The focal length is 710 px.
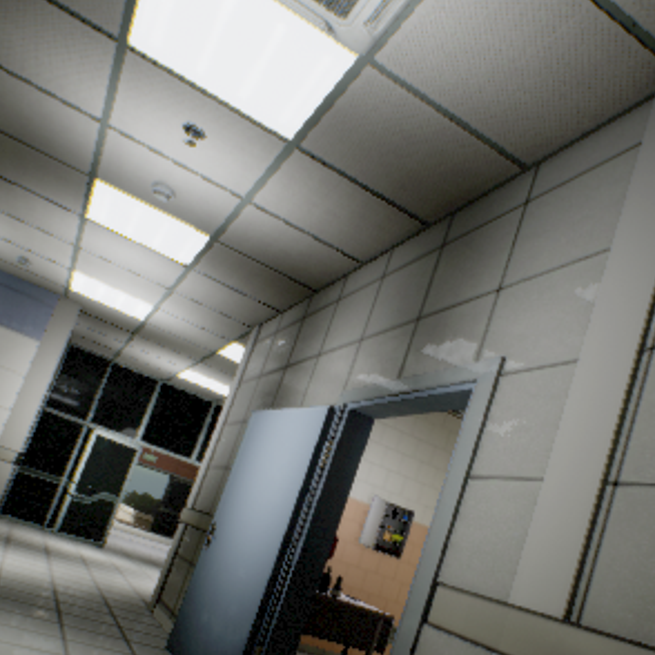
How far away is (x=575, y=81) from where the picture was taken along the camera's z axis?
3144 mm

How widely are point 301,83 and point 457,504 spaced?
7.42 ft

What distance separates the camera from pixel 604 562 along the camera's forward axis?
2.10m

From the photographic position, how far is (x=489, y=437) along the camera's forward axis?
3.02 m

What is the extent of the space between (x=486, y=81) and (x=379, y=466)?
5.78 m

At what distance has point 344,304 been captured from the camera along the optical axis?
5.74 meters

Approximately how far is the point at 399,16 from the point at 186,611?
4308mm

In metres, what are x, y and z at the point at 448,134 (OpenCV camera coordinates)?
(0.63, -0.94, 3.80)

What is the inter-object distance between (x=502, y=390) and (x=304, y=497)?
1.92 metres

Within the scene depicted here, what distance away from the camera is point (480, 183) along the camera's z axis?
13.4 feet

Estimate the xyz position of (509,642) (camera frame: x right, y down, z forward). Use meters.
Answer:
(0.62, 1.07, 2.24)

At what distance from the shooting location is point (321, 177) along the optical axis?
466 centimetres

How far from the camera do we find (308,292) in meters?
6.65

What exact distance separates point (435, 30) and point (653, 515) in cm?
219

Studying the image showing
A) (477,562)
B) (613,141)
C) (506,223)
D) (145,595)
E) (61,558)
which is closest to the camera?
(477,562)

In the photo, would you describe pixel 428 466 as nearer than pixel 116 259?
No

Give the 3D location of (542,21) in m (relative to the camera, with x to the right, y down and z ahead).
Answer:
(0.84, -1.15, 2.94)

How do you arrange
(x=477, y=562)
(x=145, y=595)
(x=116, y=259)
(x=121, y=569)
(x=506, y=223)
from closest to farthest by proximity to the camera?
1. (x=477, y=562)
2. (x=506, y=223)
3. (x=116, y=259)
4. (x=145, y=595)
5. (x=121, y=569)

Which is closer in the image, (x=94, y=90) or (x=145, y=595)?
(x=94, y=90)

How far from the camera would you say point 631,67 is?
296 cm

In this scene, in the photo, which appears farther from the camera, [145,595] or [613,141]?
[145,595]

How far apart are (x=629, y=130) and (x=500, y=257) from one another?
0.84 meters

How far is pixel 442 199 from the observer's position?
4368mm
